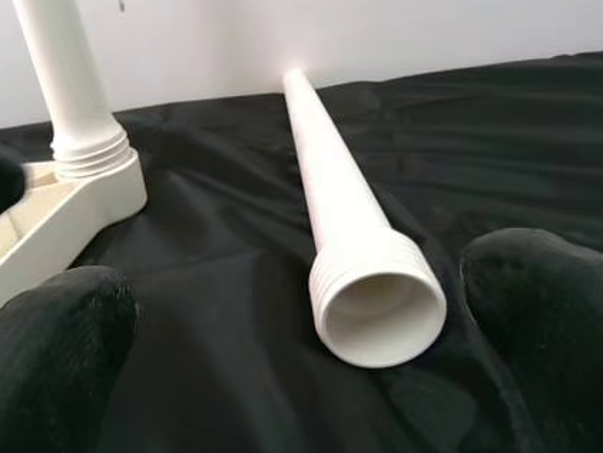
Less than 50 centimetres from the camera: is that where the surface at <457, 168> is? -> Yes.
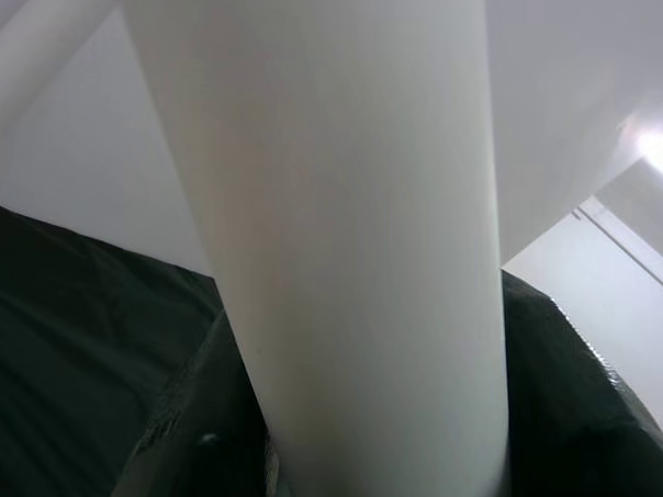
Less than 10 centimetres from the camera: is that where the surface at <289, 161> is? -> Yes.
